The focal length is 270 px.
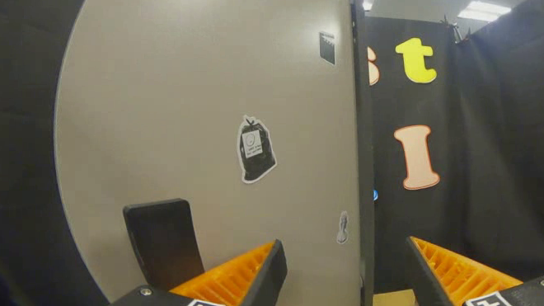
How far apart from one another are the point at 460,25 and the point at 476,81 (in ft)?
1.846

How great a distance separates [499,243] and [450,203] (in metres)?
0.309

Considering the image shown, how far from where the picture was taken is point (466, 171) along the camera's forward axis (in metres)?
0.928

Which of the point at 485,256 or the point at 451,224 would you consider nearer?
the point at 485,256

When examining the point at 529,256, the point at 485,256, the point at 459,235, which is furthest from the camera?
the point at 459,235

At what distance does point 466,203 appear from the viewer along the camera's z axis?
0.905 metres

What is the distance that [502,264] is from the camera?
2.210 ft

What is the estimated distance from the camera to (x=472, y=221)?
86.3 centimetres

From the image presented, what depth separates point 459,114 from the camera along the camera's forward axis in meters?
0.993

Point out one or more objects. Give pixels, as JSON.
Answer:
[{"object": "black bag-shaped sticker", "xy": [255, 149]}, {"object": "dark handle", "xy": [163, 241]}, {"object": "cabinet door", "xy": [207, 109]}]

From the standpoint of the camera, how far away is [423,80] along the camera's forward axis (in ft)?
3.447

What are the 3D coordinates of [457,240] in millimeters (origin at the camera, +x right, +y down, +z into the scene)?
(774, 474, 926)

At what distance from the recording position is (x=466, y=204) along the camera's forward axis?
35.64 inches

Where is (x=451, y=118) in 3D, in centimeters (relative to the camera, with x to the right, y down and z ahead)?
(78.7, -16.8, 99.9)

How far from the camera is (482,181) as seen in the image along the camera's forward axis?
84.6 cm

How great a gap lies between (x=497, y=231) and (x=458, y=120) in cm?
59.9

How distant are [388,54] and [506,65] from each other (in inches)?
21.96

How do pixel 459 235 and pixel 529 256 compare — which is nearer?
pixel 529 256
